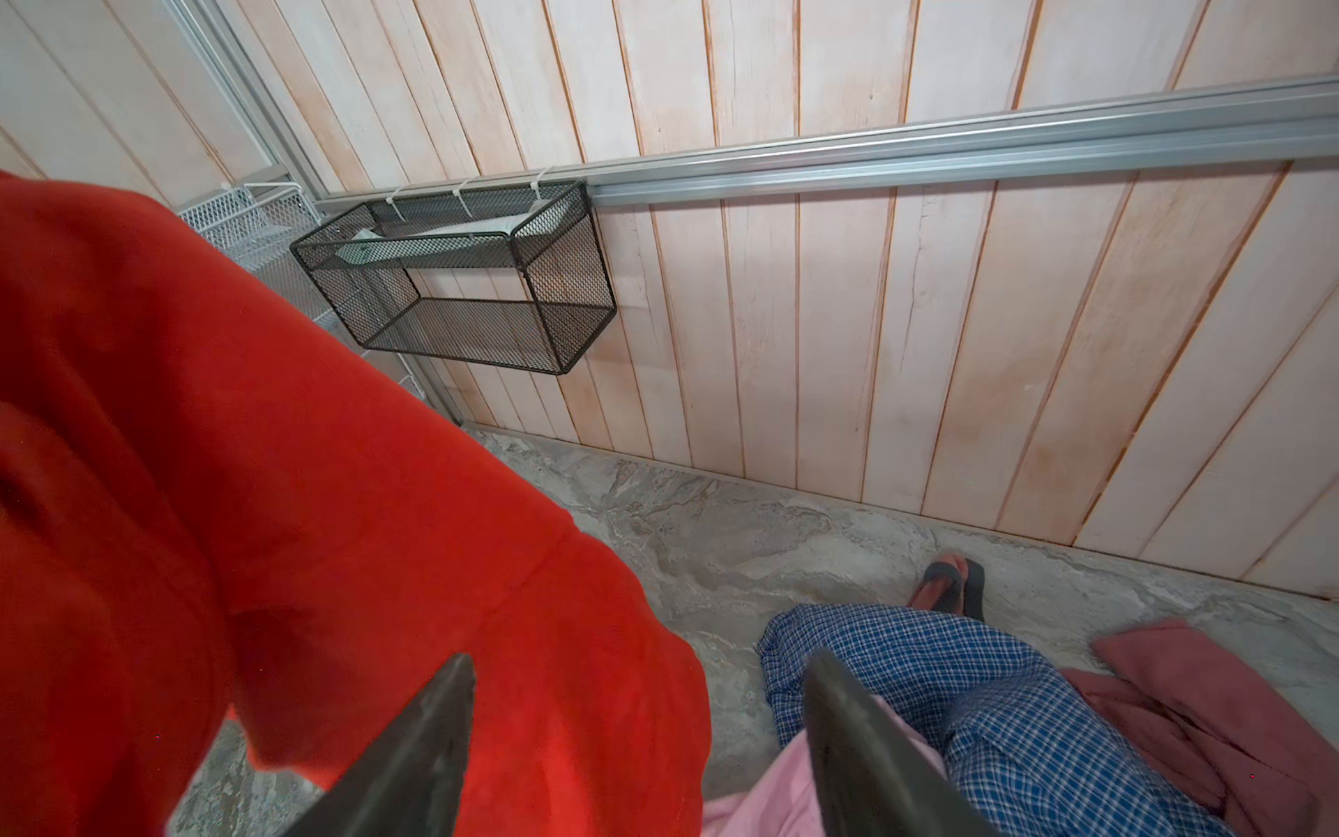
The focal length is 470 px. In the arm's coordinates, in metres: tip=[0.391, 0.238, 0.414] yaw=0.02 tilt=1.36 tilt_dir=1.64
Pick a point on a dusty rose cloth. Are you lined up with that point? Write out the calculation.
Dusty rose cloth: pixel (778, 809)
Where the gripper would land if lowered straight down: below the image
Gap right in the image ≈ 0.022 m
Gap up in the image ≈ 0.047 m
Image right, in the arm's axes = (cos(yaw), sin(yaw)) = (cos(0.02), sin(0.02)) = (1.000, 0.020)
Image up, in the arm's axes = (-sin(yaw), cos(yaw)) = (-0.020, 1.000)
Move = gap right × image right + gap up × image up = 0.022 × (1.000, 0.020) + 0.047 × (-0.020, 1.000) = (0.021, 0.047) m
New position = tip + move = (0.391, 0.238) + (0.021, 0.047) = (0.412, 0.285) m
Length of the move = √(0.021² + 0.047²) = 0.051 m
Lined up (within 0.02 m)? 0.051 ≥ 0.02, so no
